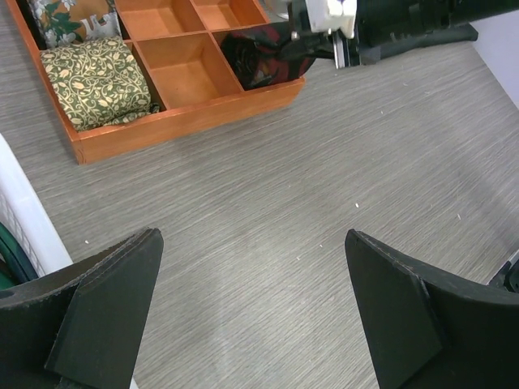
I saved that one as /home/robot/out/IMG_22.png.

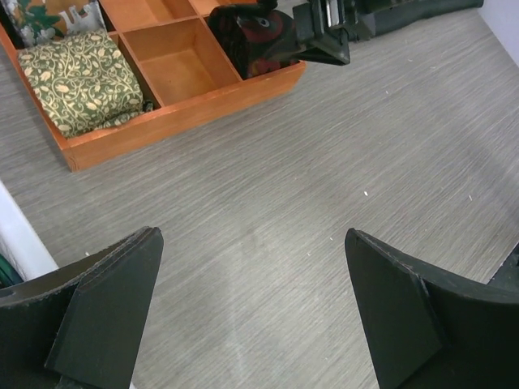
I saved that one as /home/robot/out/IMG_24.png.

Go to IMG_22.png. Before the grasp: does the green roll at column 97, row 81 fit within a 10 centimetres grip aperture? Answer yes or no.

yes

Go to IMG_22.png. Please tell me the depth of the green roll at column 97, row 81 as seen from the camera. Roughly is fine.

25 centimetres

